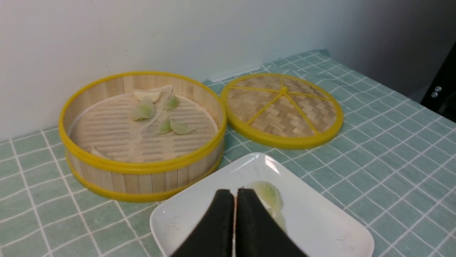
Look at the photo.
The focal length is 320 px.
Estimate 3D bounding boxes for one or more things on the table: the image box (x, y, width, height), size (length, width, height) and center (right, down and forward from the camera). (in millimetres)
- round bamboo steamer basket: [58, 71, 169, 131]; [263, 252, 72]; [-136, -1, 546] mm

